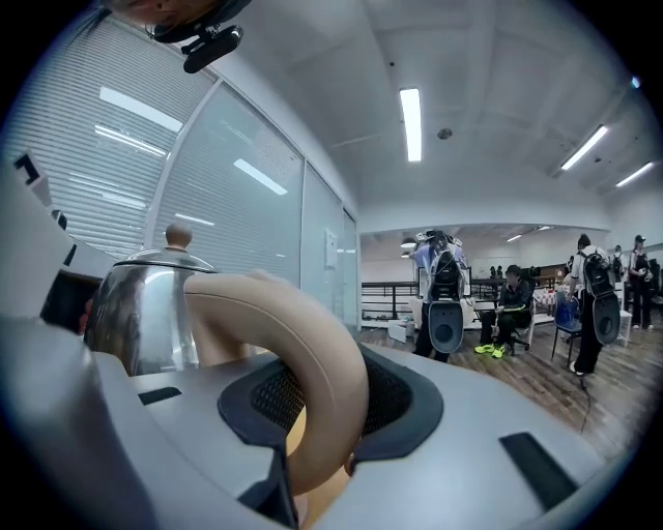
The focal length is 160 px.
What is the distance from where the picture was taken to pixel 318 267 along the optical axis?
5.647 feet

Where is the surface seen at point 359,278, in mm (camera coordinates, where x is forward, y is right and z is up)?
(3281, 599, -279)

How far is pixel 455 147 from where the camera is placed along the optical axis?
7.134ft

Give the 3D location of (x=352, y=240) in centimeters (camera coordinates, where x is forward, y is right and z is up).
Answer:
(301.3, 40.9, 49.2)

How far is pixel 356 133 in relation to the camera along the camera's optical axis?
7.518ft

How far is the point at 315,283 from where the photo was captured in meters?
1.643

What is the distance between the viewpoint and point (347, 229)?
9.089 ft

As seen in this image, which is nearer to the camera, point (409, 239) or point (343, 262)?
point (343, 262)

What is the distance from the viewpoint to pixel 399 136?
2256 millimetres

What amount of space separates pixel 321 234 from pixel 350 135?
2128 mm

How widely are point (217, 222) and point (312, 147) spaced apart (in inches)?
62.21

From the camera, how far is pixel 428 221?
288.0cm

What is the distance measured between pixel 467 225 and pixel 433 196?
942 millimetres

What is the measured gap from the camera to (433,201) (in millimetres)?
2858

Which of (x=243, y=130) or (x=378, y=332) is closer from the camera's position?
(x=243, y=130)

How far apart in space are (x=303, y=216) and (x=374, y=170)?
2706 mm

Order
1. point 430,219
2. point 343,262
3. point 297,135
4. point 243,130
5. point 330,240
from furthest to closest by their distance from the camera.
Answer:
point 430,219 → point 343,262 → point 330,240 → point 297,135 → point 243,130
